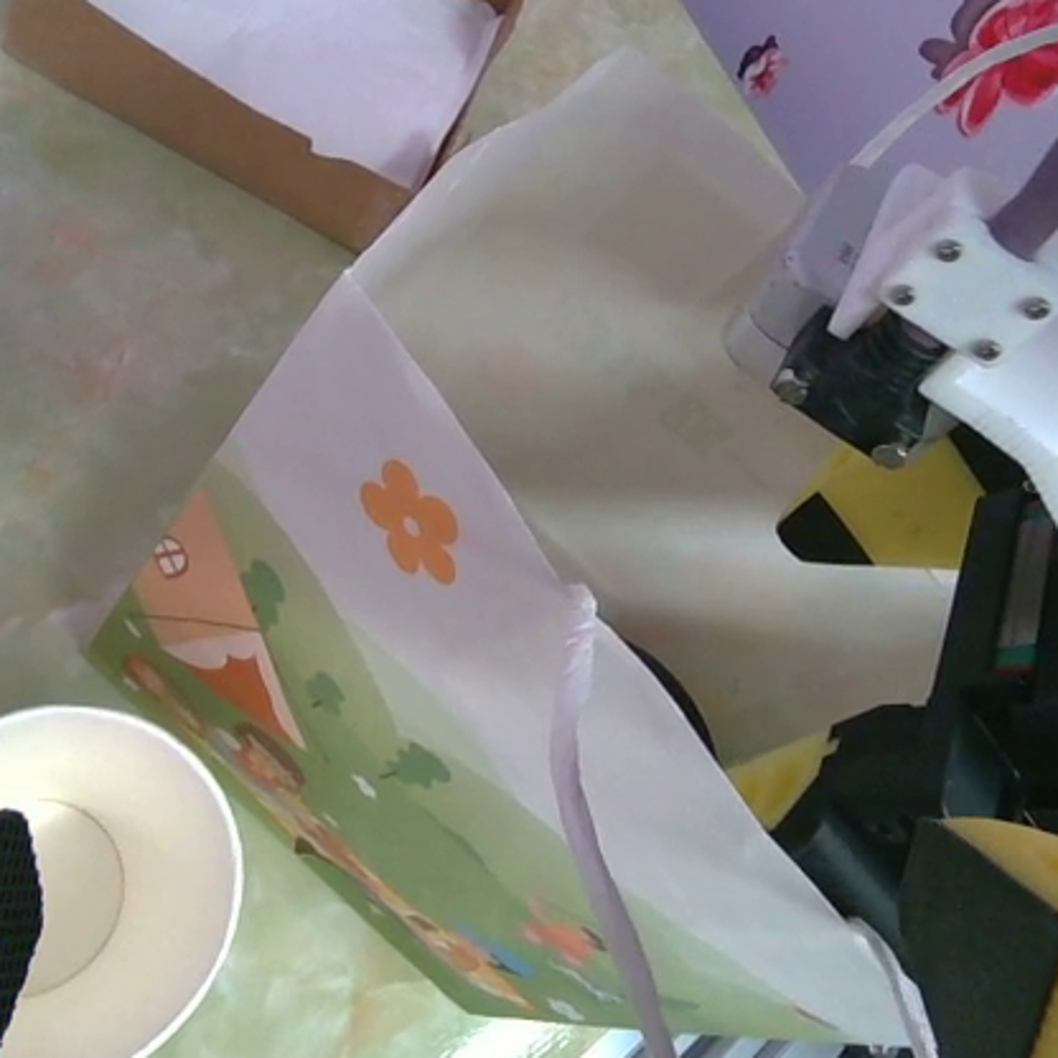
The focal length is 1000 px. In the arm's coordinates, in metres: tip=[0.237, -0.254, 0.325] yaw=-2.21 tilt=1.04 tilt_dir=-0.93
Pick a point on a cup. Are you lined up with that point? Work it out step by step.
Cup: pixel (136, 840)
Going straight down, the gripper lands at: (81, 922)
Error right in the picture ≈ 0.011 m
Error up in the picture ≈ 0.024 m
Picture right, in the arm's axes = (cos(yaw), sin(yaw)) = (cos(-2.21), sin(-2.21)) = (-0.597, -0.803)
Picture up, in the arm's axes = (-sin(yaw), cos(yaw)) = (0.803, -0.597)
Move = error right × picture right + error up × picture up = 0.011 × (-0.597, -0.803) + 0.024 × (0.803, -0.597) = (0.013, -0.023) m
Target = tip + move = (0.237, -0.254) + (0.013, -0.023) = (0.250, -0.277) m
Distance to move = √(0.013² + (-0.023)²) = 0.026 m
Lined up (within 0.02 m)? 0.026 ≥ 0.02, so no
